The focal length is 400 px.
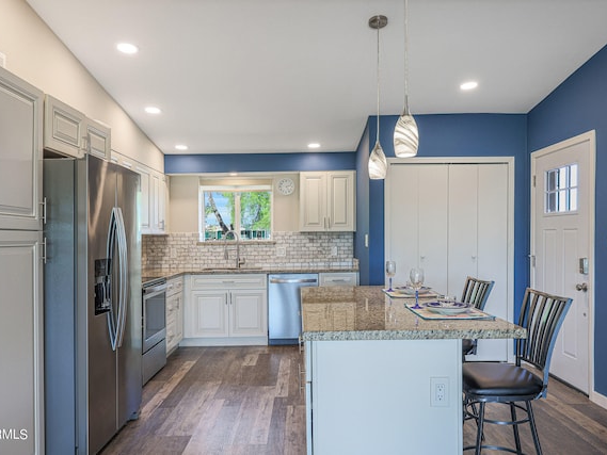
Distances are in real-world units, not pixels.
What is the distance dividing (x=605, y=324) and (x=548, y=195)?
126 cm

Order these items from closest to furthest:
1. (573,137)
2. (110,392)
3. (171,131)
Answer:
(110,392), (573,137), (171,131)

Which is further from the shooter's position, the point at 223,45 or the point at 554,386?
the point at 554,386

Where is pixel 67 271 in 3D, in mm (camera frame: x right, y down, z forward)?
(-1307, 242, 2158)

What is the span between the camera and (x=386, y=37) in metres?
2.84

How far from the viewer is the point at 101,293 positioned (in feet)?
7.68

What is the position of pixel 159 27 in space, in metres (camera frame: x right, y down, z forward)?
(-0.98, -1.36, 2.66)

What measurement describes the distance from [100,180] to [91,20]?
1129 millimetres

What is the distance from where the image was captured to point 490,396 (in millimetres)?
1885

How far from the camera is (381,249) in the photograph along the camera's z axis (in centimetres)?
399

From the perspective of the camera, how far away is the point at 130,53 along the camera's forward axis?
2.93m

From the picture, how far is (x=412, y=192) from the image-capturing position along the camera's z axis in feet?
13.2

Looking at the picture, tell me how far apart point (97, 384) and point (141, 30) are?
2.31 m

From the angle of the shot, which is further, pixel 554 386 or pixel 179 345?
pixel 179 345

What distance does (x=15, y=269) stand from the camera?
6.14 ft

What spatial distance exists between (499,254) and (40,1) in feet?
14.2

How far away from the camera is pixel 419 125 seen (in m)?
4.02

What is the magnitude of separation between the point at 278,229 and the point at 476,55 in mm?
3135

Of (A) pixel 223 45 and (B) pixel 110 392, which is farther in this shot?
(A) pixel 223 45

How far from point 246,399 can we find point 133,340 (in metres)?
1.03

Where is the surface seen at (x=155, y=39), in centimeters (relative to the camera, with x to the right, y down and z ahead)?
(-106, -134, 279)

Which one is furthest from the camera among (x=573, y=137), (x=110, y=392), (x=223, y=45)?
(x=573, y=137)

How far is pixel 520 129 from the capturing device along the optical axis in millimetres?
4089
